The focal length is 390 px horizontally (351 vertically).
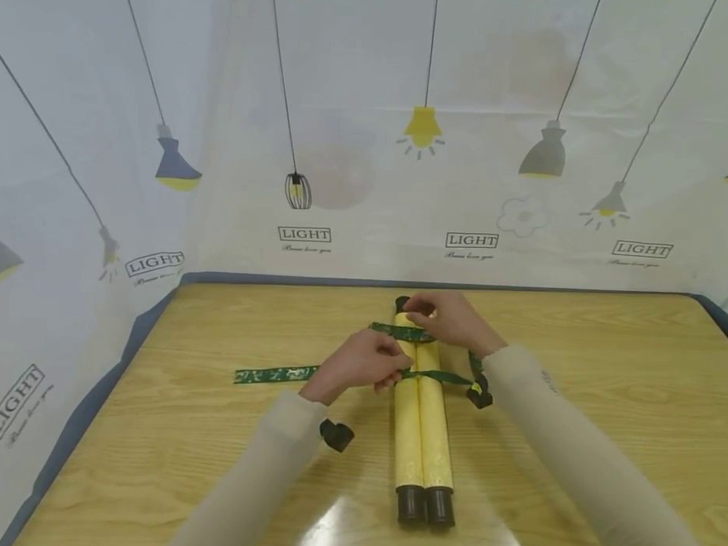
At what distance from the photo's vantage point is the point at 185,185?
1.947 ft

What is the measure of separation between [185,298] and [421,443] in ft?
1.708

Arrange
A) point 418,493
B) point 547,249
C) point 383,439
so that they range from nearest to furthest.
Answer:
point 418,493, point 383,439, point 547,249

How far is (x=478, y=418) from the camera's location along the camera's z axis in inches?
21.83

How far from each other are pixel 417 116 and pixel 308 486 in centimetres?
56.1

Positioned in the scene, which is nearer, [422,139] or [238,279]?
[422,139]

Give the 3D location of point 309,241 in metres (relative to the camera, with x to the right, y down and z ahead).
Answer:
(-0.096, -0.062, 0.705)

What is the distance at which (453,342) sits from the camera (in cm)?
52.8

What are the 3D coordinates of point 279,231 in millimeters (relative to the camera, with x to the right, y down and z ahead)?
(-147, -81, 698)

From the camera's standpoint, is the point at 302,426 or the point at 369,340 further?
the point at 369,340

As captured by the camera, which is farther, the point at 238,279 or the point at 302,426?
the point at 238,279

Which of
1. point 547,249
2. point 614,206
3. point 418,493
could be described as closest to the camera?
point 418,493

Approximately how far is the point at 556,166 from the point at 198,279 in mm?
678

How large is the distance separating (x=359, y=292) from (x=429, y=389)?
271mm

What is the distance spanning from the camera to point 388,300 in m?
0.739

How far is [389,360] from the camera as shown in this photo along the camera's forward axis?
0.484 meters

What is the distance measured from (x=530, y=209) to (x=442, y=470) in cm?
45.5

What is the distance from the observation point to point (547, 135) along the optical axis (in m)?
0.553

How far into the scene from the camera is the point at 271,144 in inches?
23.15

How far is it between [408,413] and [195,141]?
1.677ft

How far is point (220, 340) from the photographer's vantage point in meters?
0.681

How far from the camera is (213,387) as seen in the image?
0.615 m

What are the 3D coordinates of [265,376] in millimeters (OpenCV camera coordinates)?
(-153, 180, 624)
